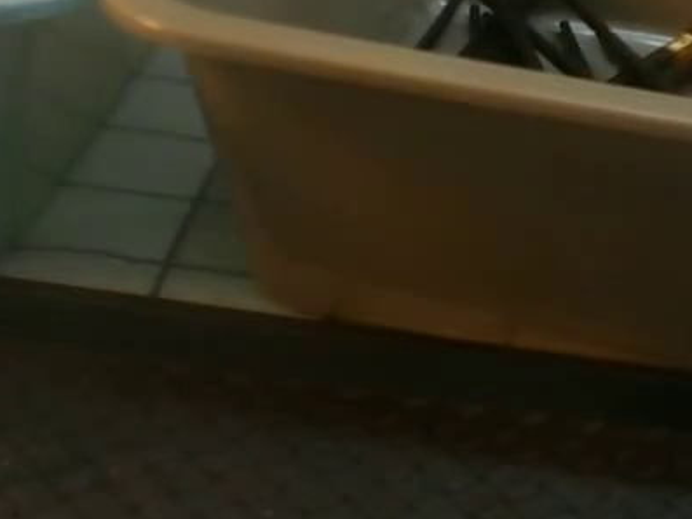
range to the spot at pixel (283, 291): 44.0 cm
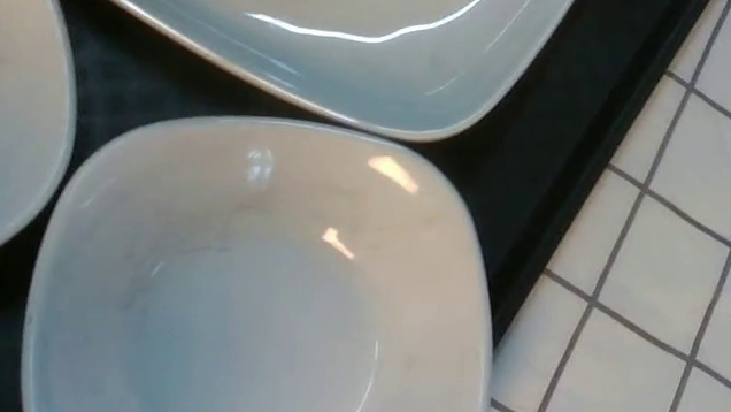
range to the spot at pixel (640, 140): 36.6 cm
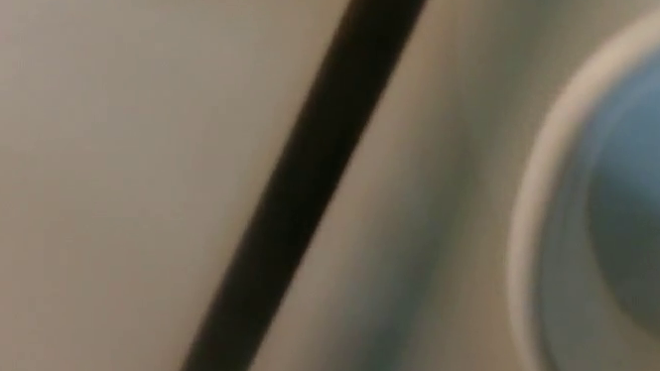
range to the spot at pixel (515, 189): 9.8 cm
